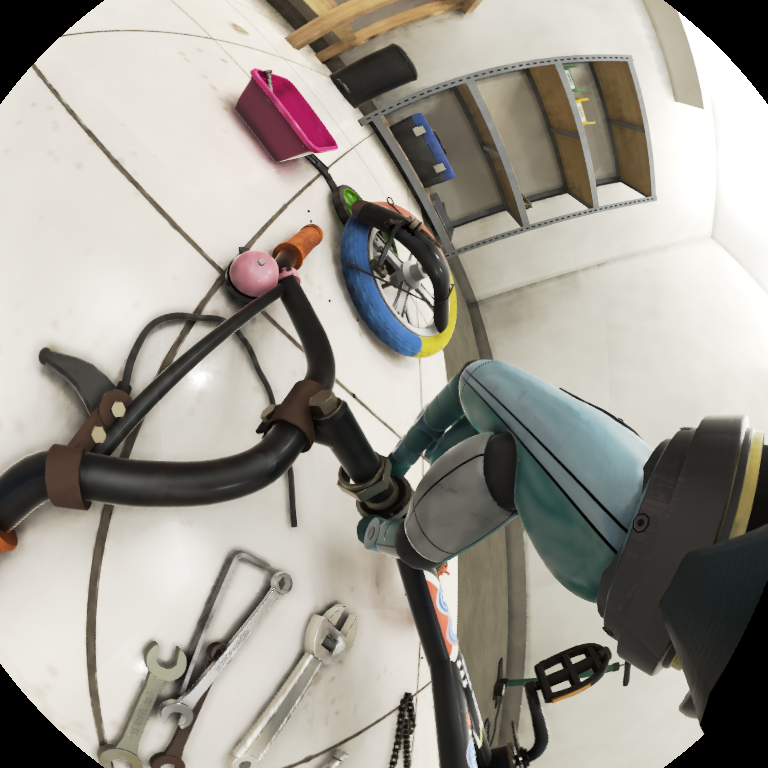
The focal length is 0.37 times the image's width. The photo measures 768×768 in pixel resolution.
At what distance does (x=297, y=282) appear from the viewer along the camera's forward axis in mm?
210

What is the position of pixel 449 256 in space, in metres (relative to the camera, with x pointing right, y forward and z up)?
(0.370, 1.479, 0.720)

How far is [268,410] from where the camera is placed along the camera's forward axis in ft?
0.52

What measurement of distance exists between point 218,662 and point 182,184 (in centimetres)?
35.2

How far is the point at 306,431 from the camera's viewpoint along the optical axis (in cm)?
13.7

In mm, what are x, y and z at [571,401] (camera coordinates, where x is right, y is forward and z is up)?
(58, 75, -5)

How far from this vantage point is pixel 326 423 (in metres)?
0.14

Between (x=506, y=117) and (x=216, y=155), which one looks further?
(x=506, y=117)

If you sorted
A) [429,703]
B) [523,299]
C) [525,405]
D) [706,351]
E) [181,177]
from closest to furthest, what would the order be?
[525,405], [181,177], [429,703], [706,351], [523,299]

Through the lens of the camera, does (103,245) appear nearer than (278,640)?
Yes

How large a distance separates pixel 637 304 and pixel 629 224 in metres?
0.68

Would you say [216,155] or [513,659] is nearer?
[216,155]

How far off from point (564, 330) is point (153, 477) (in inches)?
81.03

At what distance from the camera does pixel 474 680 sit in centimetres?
42.3

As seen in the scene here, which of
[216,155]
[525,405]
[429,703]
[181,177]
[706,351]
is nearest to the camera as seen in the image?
[525,405]

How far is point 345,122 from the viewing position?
703mm

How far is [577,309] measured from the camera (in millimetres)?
1649

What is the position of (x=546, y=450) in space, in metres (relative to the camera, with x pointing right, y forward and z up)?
(0.042, 0.065, -0.017)

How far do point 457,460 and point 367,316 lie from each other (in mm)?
322

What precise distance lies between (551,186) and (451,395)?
2054 mm

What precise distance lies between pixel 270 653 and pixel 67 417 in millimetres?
197

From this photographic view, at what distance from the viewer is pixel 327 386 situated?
0.17m

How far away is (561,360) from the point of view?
1.54m
